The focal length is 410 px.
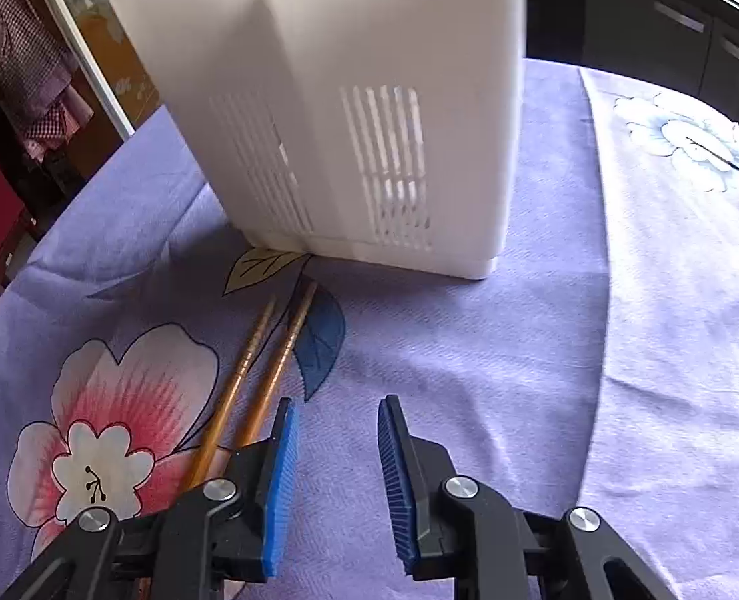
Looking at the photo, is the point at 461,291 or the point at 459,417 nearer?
the point at 459,417

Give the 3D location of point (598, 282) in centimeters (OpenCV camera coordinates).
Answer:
(10.7, -0.9, 17.1)

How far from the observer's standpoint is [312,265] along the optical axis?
202mm

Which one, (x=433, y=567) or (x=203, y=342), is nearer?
(x=433, y=567)

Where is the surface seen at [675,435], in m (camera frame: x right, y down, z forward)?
(0.127, 0.053, 0.126)

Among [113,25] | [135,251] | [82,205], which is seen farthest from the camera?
[113,25]

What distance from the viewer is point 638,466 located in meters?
0.123

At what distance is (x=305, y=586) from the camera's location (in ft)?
0.393

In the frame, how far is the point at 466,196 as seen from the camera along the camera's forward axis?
0.141 metres

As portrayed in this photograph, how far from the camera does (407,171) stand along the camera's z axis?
0.458 ft

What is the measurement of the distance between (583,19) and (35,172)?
8.021ft

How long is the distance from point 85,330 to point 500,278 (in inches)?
9.22

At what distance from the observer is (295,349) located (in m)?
0.177

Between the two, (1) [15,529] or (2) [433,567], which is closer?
(2) [433,567]

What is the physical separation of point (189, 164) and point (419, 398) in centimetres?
25.2

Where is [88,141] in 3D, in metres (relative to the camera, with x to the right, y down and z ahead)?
(-0.946, -0.561, 1.089)

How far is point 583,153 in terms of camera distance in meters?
0.226

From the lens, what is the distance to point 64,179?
1.650 m

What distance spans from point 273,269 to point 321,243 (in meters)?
0.031

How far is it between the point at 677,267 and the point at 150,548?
0.779ft

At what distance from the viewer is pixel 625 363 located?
14.7 centimetres

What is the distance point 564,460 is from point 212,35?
0.629 feet

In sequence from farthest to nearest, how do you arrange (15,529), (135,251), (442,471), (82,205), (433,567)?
(82,205) → (135,251) → (15,529) → (442,471) → (433,567)
